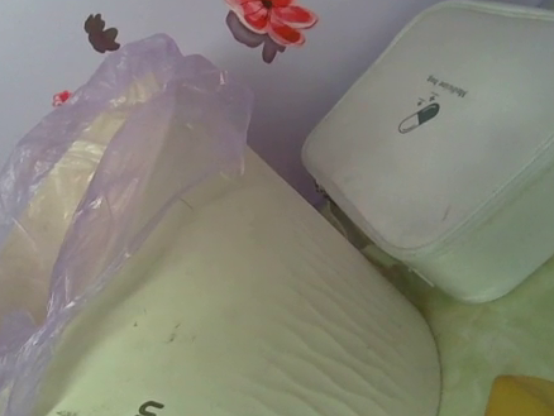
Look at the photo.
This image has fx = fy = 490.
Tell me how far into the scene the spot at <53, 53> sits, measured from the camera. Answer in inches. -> I'd say 19.9 in.
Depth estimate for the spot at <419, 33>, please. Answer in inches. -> That's 20.6 in.
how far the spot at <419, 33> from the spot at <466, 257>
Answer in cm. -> approx 26.2 cm
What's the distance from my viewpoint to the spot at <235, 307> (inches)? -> Roughly 9.7 in from the viewpoint.
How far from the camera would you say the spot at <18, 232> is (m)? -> Around 0.407 m.
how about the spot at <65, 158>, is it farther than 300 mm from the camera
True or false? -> True
